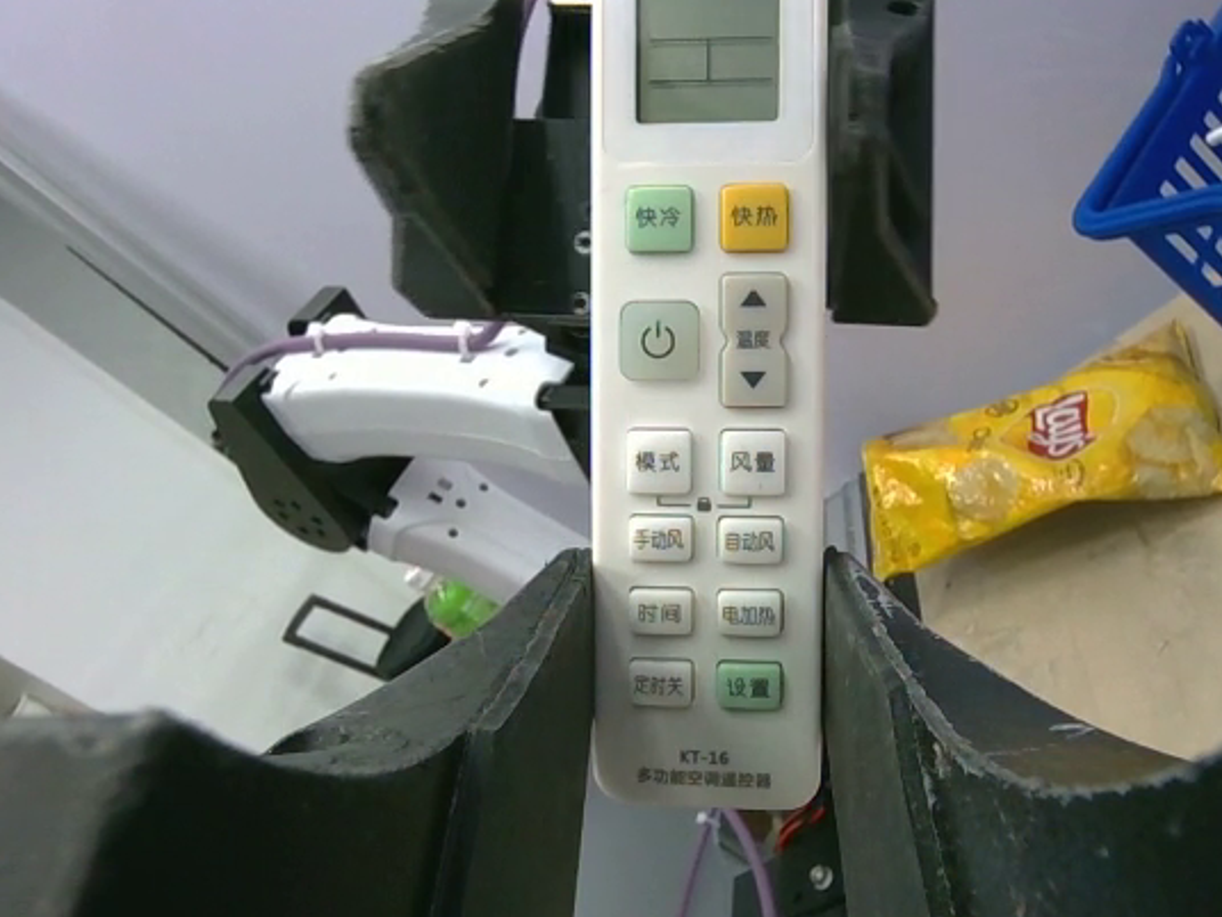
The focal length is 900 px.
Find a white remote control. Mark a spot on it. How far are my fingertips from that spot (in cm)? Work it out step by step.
Where the fingertips would meet: at (712, 566), depth ~ 14.9 cm
White remote control: at (710, 51), depth ~ 12.9 cm
Forward = object depth - fingertip depth = 12.9 - 14.9 = -2.0 cm
Right of the fingertips ~ 0.0 cm
Down from the fingertips ~ -7.7 cm
Total distance = sqrt(forward**2 + right**2 + down**2) = sqrt((-2.0)**2 + 0.0**2 + (-7.7)**2) = 8.0 cm
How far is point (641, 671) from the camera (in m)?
0.133
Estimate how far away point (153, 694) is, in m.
2.398
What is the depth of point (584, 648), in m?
0.110
